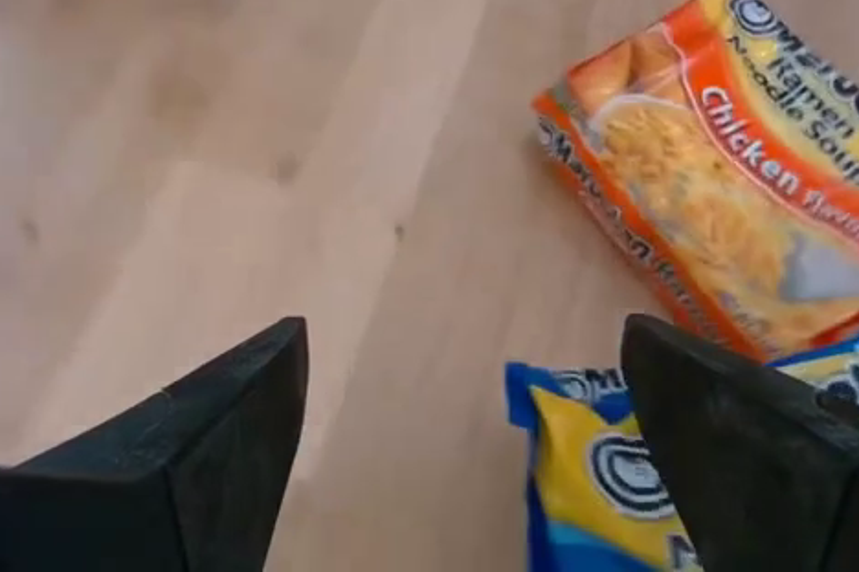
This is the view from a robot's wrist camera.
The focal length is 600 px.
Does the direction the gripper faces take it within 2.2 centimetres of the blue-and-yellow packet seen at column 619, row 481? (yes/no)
no
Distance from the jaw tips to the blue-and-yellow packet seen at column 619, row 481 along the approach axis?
~1.2 centimetres
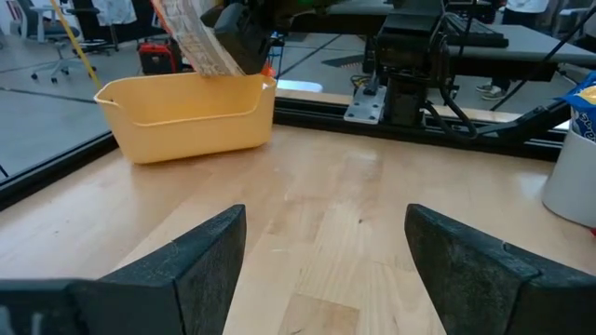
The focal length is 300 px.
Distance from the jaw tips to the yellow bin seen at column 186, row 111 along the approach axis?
~34.4 centimetres
